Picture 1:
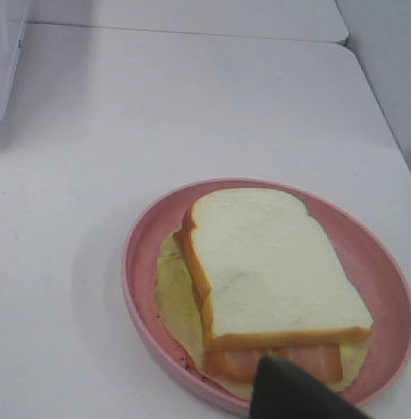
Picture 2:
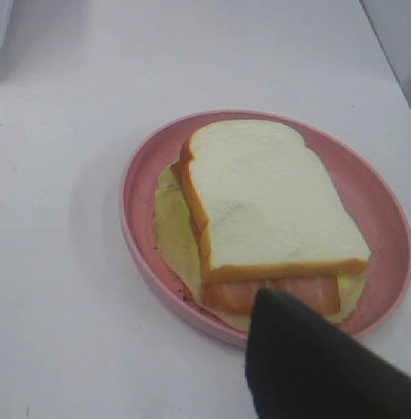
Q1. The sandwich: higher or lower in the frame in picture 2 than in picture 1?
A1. higher

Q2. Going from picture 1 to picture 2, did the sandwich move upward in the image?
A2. yes

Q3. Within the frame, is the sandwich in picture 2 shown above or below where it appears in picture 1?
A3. above

